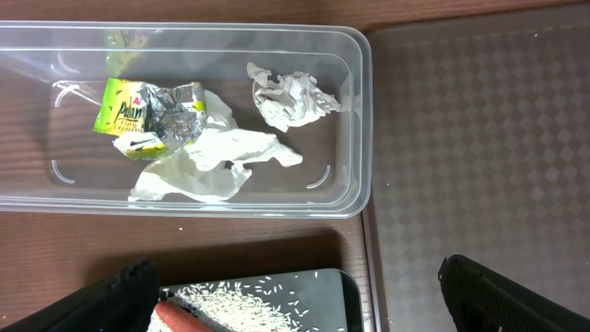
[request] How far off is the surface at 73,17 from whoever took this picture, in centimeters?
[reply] The surface at 73,17 sits about 31.3cm away.
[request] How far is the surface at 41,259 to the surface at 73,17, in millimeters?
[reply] They're about 253mm apart.
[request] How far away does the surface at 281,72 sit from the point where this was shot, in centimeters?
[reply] That's 26.4cm.
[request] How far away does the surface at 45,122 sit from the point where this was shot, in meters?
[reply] Roughly 0.307m from the viewpoint.
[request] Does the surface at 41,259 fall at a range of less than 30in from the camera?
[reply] Yes
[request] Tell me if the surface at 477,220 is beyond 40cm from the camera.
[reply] No
